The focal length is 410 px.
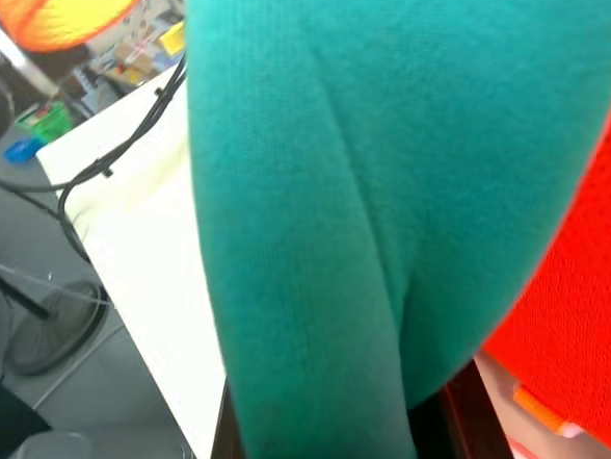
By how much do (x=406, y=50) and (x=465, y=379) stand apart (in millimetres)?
48

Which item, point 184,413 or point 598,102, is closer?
point 598,102

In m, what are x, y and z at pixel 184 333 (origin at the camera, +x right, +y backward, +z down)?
(-0.080, -0.272, 0.069)

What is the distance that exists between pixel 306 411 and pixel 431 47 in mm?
48

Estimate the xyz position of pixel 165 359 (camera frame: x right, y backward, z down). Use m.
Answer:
(-0.089, -0.260, 0.082)

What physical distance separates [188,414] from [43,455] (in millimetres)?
207

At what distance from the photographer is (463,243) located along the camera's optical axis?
0.178 feet

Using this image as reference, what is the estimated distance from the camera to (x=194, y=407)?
23.1cm

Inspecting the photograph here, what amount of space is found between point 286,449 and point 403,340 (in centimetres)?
2.2

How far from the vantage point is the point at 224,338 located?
52mm

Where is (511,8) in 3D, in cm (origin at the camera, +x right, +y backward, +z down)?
(2.5, -4.8, -2.6)

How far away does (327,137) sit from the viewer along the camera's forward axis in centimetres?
5.0

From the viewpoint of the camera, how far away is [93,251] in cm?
36.2

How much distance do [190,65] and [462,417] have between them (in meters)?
0.06

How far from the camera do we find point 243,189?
0.158 ft

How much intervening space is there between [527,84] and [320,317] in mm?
38

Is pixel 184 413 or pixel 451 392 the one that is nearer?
pixel 451 392

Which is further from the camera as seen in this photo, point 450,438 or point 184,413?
point 184,413

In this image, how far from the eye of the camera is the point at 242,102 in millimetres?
48

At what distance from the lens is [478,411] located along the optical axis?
5.9 centimetres

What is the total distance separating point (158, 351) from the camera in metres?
0.27
